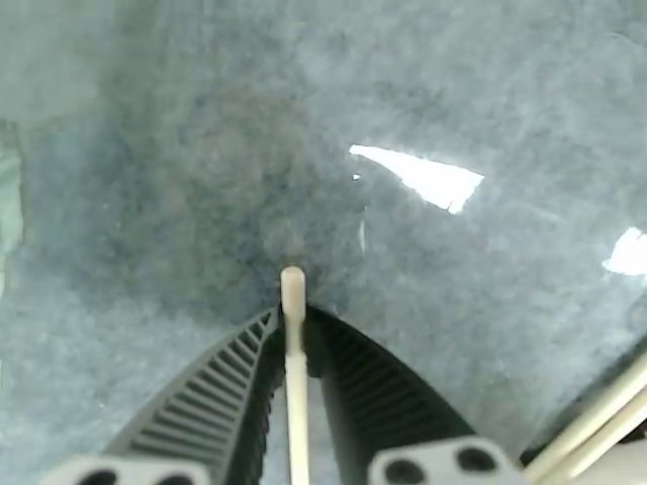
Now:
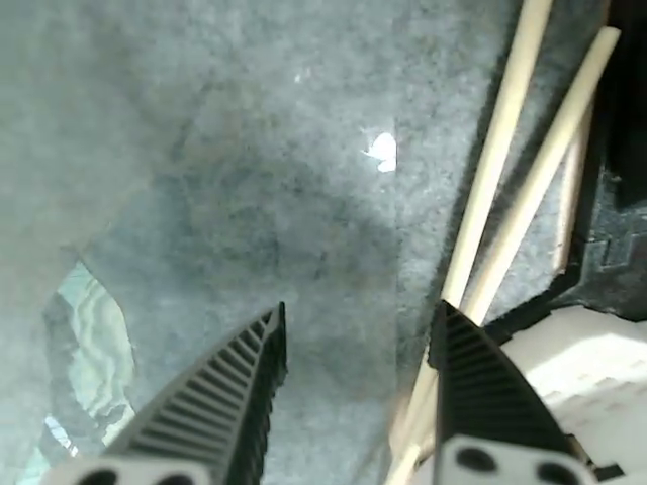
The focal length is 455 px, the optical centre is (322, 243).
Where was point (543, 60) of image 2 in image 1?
out of view
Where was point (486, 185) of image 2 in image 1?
out of view
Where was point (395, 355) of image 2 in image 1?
[552, 417]
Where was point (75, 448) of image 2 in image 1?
hidden
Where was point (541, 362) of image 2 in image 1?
out of view
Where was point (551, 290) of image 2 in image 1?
out of view
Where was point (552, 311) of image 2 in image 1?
out of view
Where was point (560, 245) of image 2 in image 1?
out of view
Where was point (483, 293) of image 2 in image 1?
out of view
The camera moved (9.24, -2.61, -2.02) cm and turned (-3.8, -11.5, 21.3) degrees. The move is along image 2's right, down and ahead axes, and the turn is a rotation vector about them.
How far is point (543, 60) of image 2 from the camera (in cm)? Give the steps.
Same point in image 1: out of view, so can't triangulate
Depth: about 11.0 cm
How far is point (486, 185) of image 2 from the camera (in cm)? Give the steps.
Same point in image 1: out of view, so can't triangulate
Depth: about 11.8 cm
